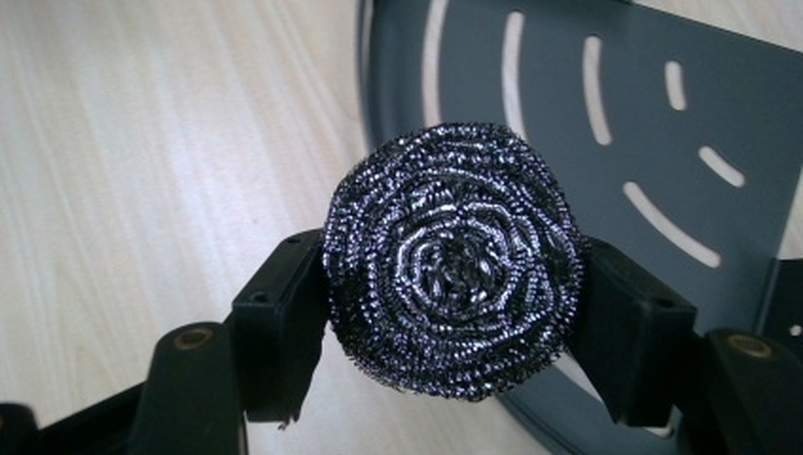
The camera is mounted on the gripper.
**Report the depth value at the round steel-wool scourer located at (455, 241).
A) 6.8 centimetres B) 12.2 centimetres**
A

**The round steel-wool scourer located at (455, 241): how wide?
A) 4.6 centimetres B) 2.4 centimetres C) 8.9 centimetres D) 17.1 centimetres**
A

